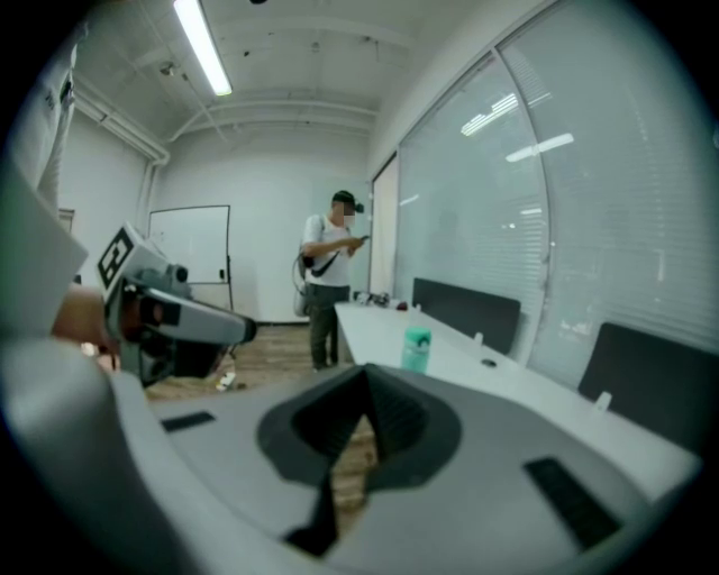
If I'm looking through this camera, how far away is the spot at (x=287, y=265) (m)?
Approximately 2.438 m.
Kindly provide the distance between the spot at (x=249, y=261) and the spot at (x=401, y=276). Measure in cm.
Approximately 222.0 cm.
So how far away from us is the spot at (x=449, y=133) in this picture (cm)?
Approximately 82.6 cm.
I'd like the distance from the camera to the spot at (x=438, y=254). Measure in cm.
Approximately 104.4 cm.
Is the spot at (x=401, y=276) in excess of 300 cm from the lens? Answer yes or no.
No.
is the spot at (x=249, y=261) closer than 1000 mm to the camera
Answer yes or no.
No.
